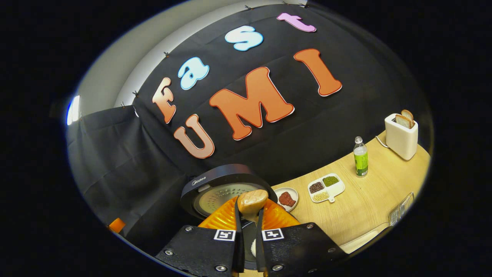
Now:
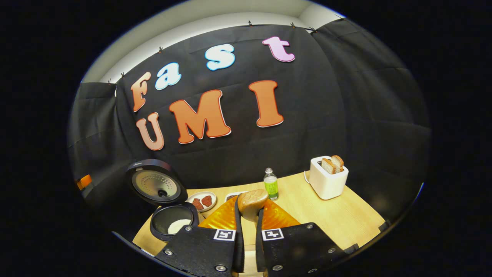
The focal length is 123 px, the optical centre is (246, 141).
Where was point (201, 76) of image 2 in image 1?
[235, 59]
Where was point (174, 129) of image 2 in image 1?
[223, 126]
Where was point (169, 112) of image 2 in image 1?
[211, 108]
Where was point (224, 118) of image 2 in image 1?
[282, 95]
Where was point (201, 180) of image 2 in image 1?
[270, 176]
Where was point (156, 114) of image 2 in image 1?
[195, 116]
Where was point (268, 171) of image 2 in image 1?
[358, 140]
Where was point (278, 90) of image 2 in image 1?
[323, 57]
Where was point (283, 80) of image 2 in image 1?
[321, 47]
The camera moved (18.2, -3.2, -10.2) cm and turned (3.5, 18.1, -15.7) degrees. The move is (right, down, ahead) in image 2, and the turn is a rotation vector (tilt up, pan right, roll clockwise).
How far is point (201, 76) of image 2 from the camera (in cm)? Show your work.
Match in image 1: (235, 59)
Lens distortion: too large to triangulate
Depth by eye ≈ 63.8 cm
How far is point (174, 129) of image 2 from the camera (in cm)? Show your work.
Match in image 1: (223, 126)
Lens distortion: too large to triangulate
Depth by eye ≈ 73.1 cm
